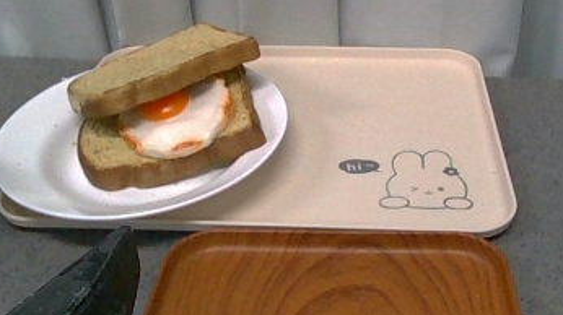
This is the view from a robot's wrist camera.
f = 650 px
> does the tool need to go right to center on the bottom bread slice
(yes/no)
no
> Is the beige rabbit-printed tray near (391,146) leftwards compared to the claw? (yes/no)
no
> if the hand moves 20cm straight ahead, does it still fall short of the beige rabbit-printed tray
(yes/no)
yes
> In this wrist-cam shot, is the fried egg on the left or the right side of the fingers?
left
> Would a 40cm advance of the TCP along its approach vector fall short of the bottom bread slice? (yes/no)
no
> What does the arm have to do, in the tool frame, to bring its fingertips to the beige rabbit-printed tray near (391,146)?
3.4cm to the right, then 23.6cm down, then 37.0cm forward
